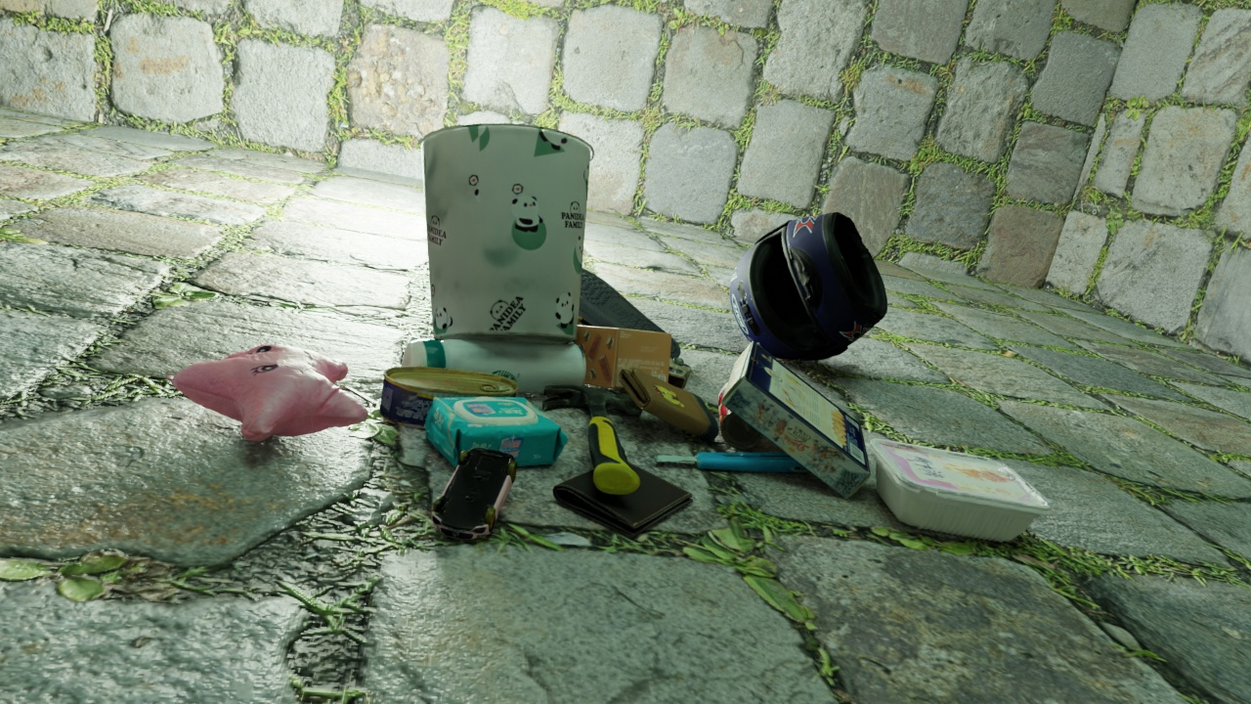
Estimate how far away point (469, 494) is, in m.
0.78
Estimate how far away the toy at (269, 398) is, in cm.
87.5
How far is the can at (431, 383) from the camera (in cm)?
98.8
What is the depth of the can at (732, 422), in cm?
114.2
